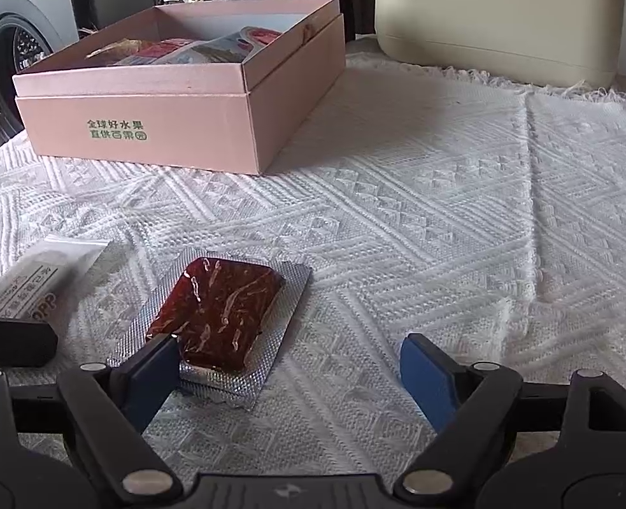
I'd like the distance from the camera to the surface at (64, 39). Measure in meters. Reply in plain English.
The depth of the surface at (64, 39) is 0.793 m.

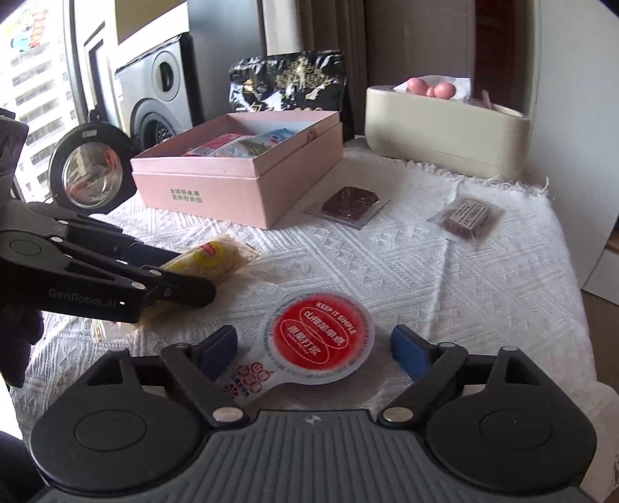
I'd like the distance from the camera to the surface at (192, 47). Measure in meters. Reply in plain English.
The depth of the surface at (192, 47) is 0.630 m.

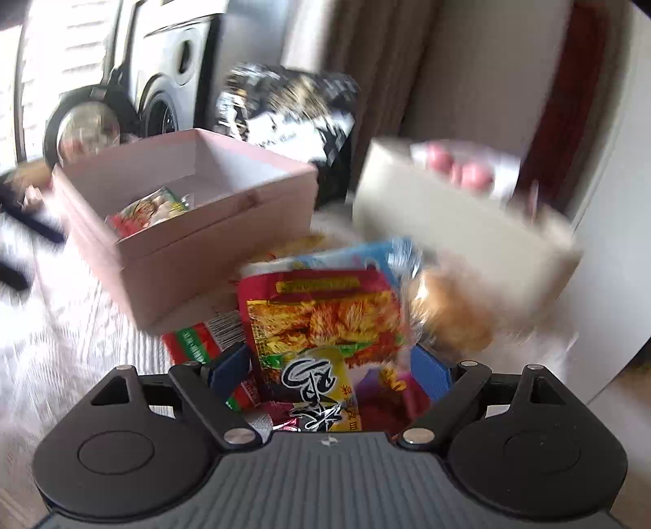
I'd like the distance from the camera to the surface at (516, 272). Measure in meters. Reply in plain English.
The depth of the surface at (516, 272) is 0.223 m.

